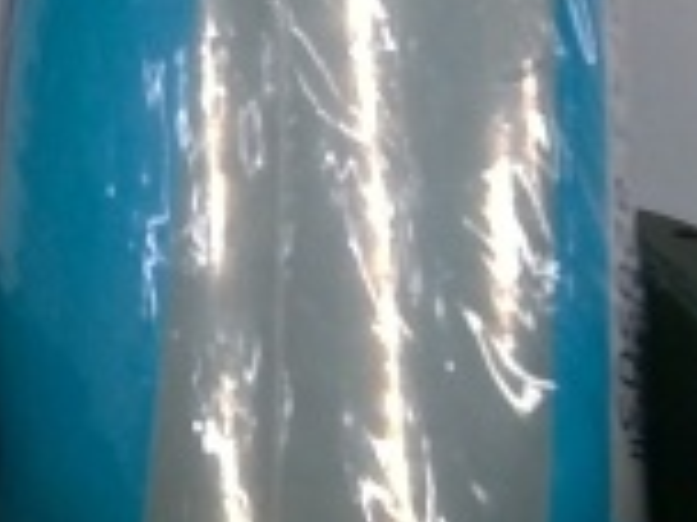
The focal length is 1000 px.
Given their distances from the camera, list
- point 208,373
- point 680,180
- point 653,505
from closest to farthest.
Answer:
point 208,373 < point 653,505 < point 680,180

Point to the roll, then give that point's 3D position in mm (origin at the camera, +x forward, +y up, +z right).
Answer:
[327, 190], at (71, 5, -2)

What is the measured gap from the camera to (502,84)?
0.075m

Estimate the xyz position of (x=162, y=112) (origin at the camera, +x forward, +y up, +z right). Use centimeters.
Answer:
(7.1, 1.1, -1.4)

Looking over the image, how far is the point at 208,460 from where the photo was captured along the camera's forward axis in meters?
0.069

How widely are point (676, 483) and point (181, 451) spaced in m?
0.041

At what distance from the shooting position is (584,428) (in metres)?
0.076

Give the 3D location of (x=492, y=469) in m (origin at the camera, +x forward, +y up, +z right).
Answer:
(0.072, -0.014, 0.010)

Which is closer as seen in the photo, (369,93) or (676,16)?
(369,93)

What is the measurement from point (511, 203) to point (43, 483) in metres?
0.040

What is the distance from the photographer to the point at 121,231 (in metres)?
0.071

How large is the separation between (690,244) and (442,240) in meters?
0.031

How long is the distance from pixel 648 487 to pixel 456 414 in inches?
1.06

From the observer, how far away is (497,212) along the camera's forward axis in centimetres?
7.4

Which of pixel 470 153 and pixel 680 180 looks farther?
pixel 680 180

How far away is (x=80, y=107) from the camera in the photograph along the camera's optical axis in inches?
2.83

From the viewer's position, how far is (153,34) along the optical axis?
72 mm

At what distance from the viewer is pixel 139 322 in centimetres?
7.0
